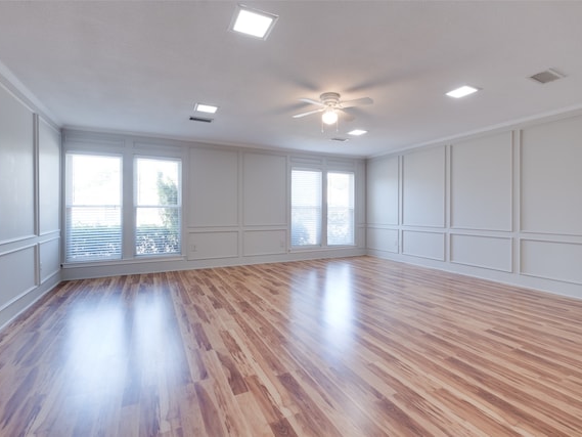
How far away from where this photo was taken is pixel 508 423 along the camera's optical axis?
1.67 meters

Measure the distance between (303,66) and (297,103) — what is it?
107 cm

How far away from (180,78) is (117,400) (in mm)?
3042

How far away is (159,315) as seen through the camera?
11.4ft

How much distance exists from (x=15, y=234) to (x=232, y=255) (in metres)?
3.74

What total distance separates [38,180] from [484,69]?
18.2 ft

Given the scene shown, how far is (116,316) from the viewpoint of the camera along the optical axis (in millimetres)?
3460

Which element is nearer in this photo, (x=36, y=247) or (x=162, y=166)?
(x=36, y=247)

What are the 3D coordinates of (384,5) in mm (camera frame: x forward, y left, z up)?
(2085, -655, 1494)

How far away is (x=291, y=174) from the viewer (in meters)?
7.30

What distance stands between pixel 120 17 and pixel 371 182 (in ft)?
22.3

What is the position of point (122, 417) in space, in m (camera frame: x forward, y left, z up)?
(1.75, 0.98, -1.16)

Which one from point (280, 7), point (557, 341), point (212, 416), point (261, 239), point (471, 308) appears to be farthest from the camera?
point (261, 239)

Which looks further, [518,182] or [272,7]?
[518,182]

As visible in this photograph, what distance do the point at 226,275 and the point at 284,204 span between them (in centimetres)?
241

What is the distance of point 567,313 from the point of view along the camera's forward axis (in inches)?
138

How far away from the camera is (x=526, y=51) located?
2.65 metres

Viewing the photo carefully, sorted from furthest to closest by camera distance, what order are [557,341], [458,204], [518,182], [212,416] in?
[458,204] > [518,182] > [557,341] > [212,416]

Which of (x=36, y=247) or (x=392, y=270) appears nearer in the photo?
(x=36, y=247)

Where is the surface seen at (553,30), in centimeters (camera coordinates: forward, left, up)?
(233, -208, 149)

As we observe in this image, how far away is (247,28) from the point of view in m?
2.39

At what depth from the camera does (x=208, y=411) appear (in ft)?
5.90

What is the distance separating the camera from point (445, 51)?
105 inches
